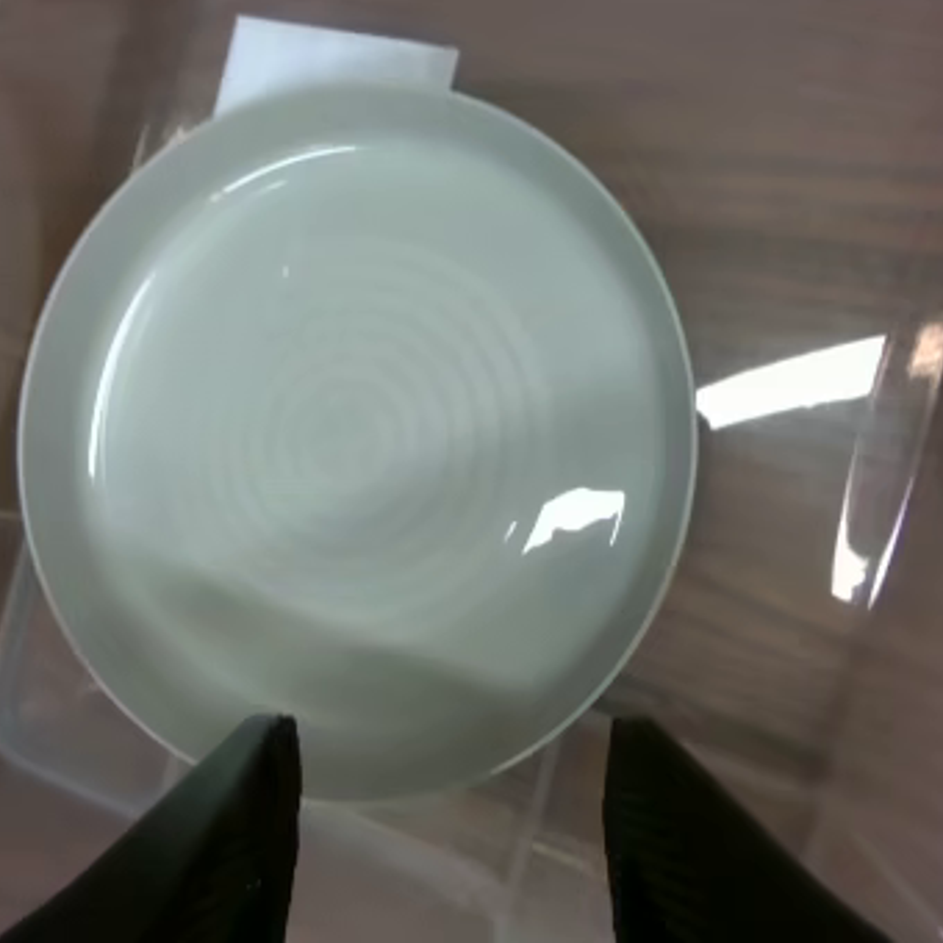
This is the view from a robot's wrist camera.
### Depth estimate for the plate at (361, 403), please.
Depth: 24.8cm.

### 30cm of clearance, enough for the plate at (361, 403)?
Yes.

